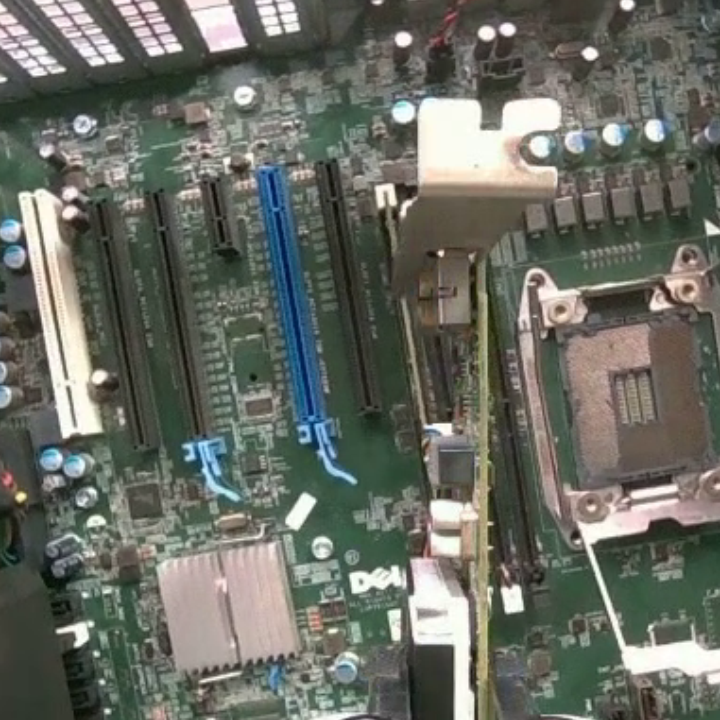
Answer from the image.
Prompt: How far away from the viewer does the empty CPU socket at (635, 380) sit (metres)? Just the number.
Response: 0.270

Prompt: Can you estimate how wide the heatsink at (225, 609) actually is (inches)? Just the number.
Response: 1.8

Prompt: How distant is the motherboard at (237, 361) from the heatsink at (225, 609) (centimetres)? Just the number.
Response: 8.9

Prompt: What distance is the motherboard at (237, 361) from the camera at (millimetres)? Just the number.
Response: 271

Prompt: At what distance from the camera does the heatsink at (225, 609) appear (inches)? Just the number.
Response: 10.5

